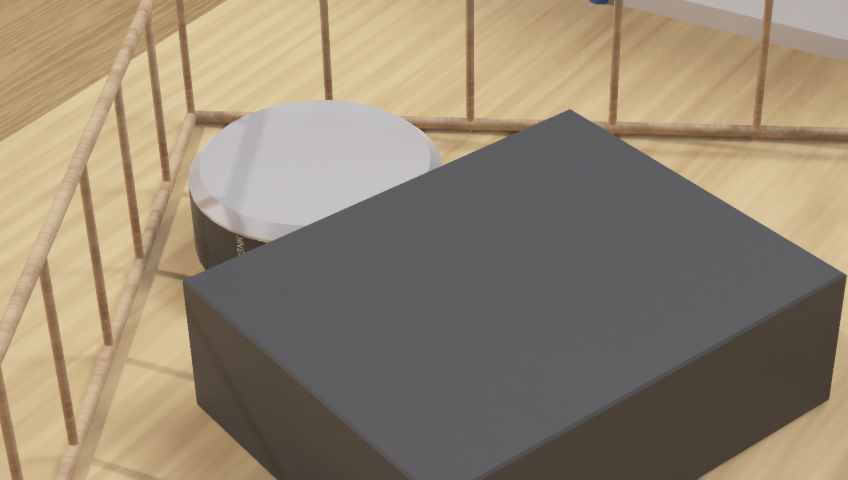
### dist pixel (684, 102) to the box at (517, 324)? (in centimetres) Just the number.
21.7

### Estimate the distance from the camera to the box at (517, 324). (in centimetres) Just the number.
51.0

### Distance of pixel (557, 474) relative to pixel (697, 464)? (in centimetres) Just the number.
6.1

